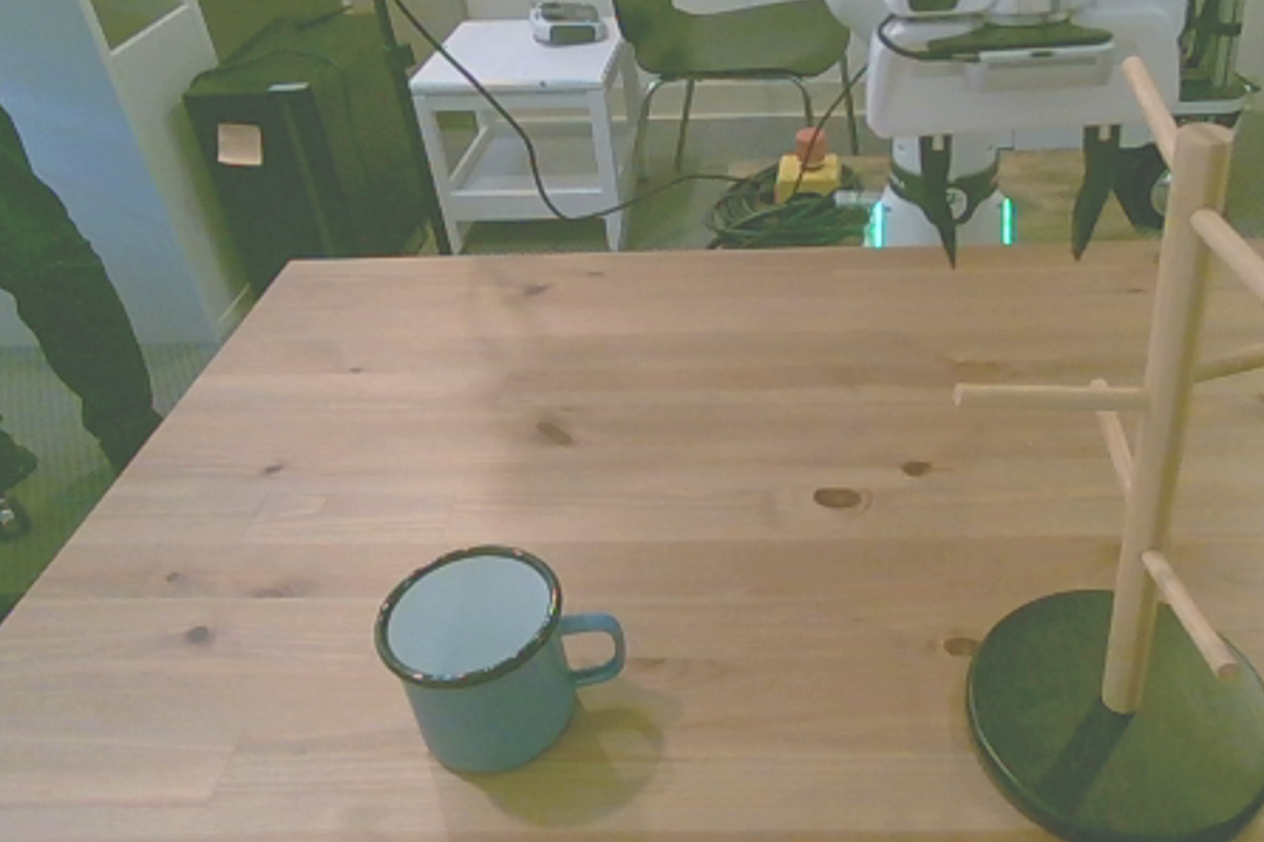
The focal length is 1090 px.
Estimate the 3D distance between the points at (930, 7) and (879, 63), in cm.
4.8
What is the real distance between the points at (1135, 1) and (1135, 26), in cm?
1.6
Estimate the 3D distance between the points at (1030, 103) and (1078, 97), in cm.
3.0
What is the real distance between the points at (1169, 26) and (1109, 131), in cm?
7.4
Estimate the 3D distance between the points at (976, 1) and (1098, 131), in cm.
12.9
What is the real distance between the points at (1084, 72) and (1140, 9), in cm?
4.9
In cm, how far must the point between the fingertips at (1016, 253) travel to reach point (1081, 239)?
4.5
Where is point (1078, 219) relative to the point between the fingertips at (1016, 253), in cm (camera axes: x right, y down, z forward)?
3.7, -2.1, -2.5
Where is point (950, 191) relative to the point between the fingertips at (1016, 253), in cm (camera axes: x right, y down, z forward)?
-5.1, -4.0, -3.3
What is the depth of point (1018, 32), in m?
0.67
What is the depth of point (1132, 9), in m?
0.67
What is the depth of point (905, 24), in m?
0.67
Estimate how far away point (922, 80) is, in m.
0.69
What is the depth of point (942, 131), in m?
0.72
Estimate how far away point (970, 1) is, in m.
0.65
